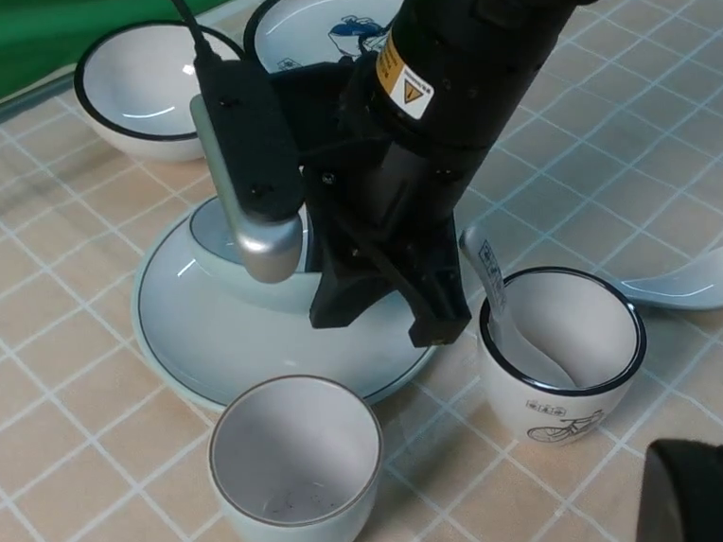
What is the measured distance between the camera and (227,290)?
1.577 feet

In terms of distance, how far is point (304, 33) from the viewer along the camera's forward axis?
2.228 ft

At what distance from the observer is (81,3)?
2.116ft

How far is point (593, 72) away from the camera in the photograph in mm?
664

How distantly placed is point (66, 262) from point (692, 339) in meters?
0.37

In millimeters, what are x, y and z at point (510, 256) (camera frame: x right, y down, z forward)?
(93, -9, 531)

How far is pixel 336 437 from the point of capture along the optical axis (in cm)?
39.3

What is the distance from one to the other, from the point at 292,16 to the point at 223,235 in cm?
28.1

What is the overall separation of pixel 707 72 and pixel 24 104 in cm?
51.6

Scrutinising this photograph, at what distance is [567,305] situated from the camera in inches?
16.94

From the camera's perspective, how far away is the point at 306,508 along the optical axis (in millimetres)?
411

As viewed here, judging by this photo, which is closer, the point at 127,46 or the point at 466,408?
the point at 466,408

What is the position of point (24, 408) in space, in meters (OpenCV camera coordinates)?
(-0.177, 0.072, 0.456)

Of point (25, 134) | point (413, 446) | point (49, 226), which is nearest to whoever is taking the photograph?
point (413, 446)

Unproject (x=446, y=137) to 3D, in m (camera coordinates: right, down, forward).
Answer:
(0.032, -0.051, 0.323)

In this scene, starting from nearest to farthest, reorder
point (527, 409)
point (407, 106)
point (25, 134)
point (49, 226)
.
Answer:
point (407, 106), point (527, 409), point (49, 226), point (25, 134)

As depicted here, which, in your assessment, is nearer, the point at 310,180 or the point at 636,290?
the point at 310,180

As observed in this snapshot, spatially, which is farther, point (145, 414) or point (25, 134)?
point (25, 134)

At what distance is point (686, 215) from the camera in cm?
55.9

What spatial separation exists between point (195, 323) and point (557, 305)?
200 millimetres

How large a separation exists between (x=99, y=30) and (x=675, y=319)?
46.5 cm

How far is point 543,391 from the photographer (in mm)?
374

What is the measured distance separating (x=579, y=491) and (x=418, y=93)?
0.23m
